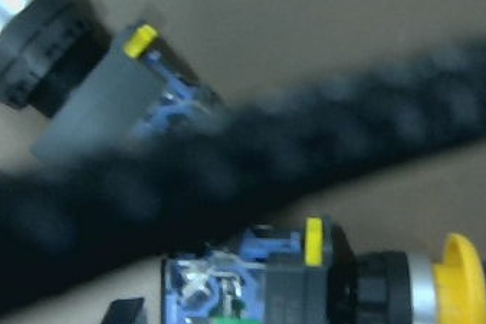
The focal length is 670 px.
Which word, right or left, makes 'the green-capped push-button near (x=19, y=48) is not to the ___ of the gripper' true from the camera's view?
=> right
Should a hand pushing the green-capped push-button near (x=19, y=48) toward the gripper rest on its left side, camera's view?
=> yes
